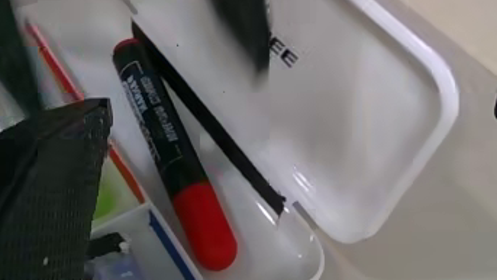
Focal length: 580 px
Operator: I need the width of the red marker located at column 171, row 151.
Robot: 0.017 meters
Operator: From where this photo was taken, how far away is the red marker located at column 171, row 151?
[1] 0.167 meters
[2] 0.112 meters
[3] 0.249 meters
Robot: 3
